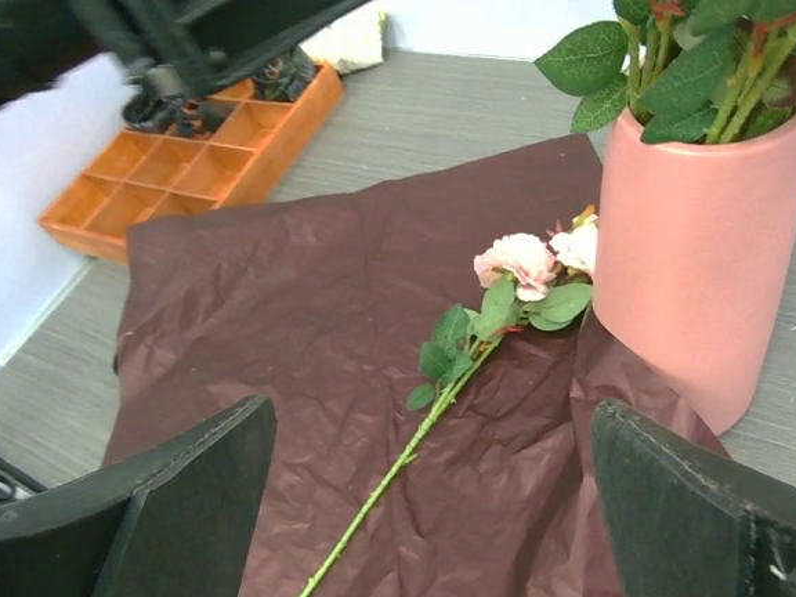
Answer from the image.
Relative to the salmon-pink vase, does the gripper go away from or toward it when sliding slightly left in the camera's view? away from
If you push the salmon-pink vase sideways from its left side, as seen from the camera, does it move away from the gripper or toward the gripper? away from the gripper
